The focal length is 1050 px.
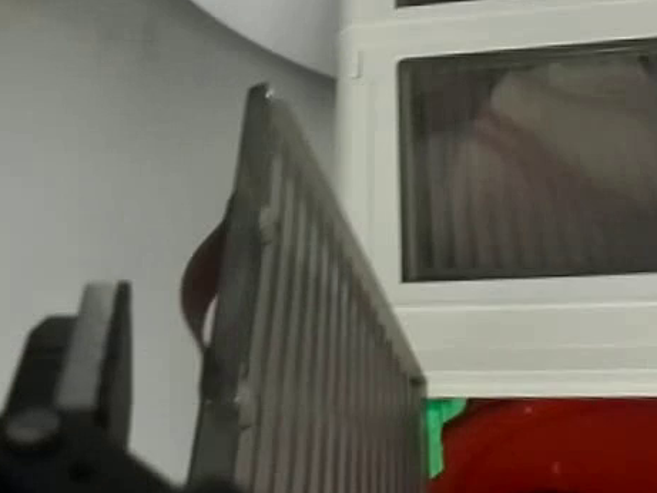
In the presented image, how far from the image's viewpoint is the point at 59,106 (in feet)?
4.19

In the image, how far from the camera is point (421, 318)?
0.56 m

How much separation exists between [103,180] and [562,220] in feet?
2.28

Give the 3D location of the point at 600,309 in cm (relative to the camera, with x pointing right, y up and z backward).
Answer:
(13.5, -3.1, -54.2)

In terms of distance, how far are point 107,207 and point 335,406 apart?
80.8 cm

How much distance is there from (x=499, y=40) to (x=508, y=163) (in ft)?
0.38

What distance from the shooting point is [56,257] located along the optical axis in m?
1.10

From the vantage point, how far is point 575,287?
1.817 ft

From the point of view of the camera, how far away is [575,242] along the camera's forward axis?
581 mm

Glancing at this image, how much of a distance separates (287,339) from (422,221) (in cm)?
27.9

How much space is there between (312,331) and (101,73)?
1016 millimetres

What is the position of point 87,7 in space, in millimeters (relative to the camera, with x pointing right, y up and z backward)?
(-335, 332, -1417)

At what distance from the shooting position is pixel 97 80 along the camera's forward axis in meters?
1.30

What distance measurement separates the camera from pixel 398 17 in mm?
740

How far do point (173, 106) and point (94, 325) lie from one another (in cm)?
112.5

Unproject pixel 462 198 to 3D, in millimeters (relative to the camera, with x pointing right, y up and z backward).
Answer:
(76, 28, -614)

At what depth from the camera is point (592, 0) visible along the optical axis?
2.360 feet

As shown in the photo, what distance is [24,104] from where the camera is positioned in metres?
1.29
